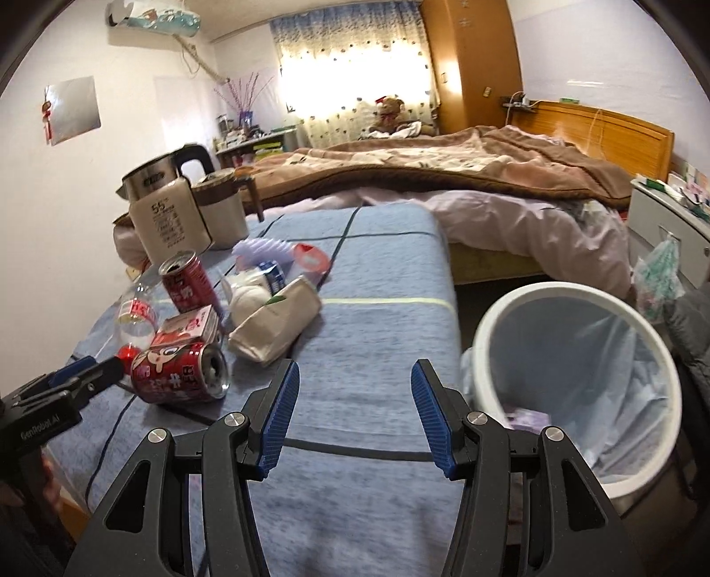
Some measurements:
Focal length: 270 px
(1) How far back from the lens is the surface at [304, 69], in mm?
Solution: Depth: 1935 mm.
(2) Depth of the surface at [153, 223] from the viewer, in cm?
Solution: The surface at [153, 223] sits about 38.4 cm away.
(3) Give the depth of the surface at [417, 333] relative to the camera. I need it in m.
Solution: Around 0.230 m.
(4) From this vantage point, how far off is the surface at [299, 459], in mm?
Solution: Close to 156 mm.
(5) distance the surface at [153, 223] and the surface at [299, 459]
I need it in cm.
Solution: About 46.5 cm.
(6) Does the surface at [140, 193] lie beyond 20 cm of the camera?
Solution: yes
